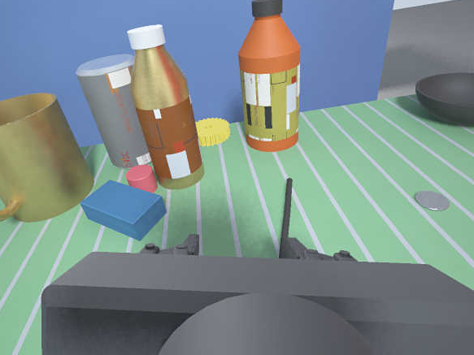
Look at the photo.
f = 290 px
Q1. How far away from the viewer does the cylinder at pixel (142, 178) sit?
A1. About 29.2 centimeters

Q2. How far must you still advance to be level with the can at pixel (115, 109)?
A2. About 13.9 centimeters

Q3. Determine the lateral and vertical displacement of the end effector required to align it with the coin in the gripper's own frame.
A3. Right: 16.3 centimeters / up: 1.2 centimeters

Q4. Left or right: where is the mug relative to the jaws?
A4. Left

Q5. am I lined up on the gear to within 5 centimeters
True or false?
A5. False

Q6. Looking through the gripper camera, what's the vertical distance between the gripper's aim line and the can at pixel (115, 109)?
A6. Up: 9.6 centimeters

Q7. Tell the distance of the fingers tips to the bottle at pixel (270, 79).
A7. About 18.8 centimeters

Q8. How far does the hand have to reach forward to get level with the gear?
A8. About 21.4 centimeters

